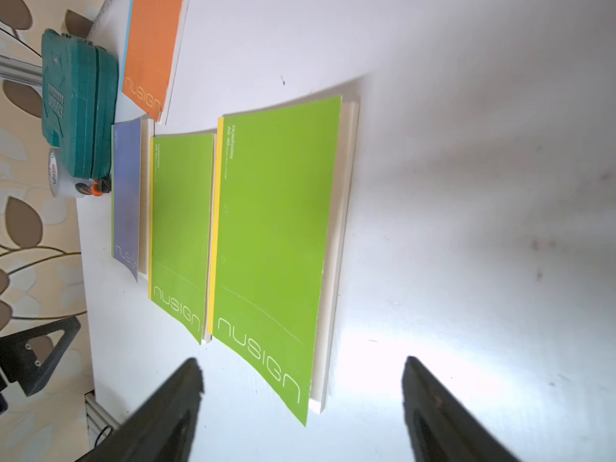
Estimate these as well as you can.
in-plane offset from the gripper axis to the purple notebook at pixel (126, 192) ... Left by 248 mm, down by 37 mm
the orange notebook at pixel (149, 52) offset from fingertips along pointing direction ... 307 mm
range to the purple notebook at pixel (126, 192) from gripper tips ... 390 mm
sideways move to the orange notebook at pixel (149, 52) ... Left by 178 mm
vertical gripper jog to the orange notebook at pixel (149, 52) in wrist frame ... Up by 127 mm
